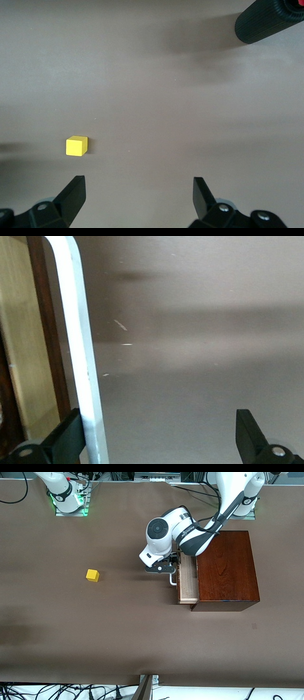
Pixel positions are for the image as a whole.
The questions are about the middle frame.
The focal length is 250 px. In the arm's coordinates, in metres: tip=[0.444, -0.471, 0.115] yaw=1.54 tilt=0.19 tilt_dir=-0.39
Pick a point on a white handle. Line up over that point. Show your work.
White handle: at (80, 343)
Going straight down, the gripper lands at: (176, 346)
Offset right in the image ≈ -0.037 m
Offset up in the image ≈ 0.058 m
Image right, in the arm's axes = (cos(yaw), sin(yaw)) = (cos(1.54), sin(1.54)) = (0.031, 1.000)
Image up, in the arm's axes = (-sin(yaw), cos(yaw)) = (-1.000, 0.031)
Move = offset right × image right + offset up × image up = -0.037 × (0.031, 1.000) + 0.058 × (-1.000, 0.031) = (-0.059, -0.035) m
Goal = tip + move = (0.444, -0.471) + (-0.059, -0.035) = (0.385, -0.506) m
Length of the move = √((-0.059)² + (-0.035)²) = 0.069 m
Lined up before moving (within 0.02 m)? 0.069 ≥ 0.02, so no
